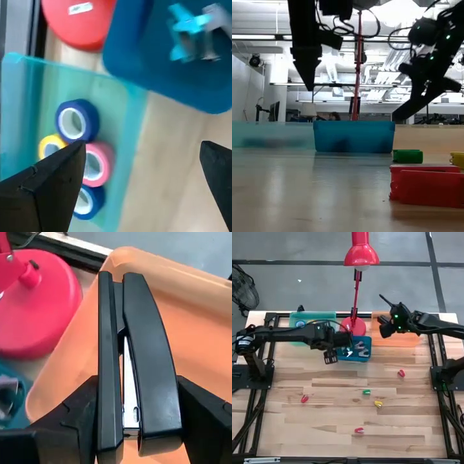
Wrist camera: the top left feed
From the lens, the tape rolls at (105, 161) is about 27 cm away.
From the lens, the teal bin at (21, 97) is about 31 cm away.
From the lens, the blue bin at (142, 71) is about 25 cm away.
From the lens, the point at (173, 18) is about 22 cm away.
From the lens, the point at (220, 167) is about 8 cm away.
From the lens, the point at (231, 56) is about 20 cm away.
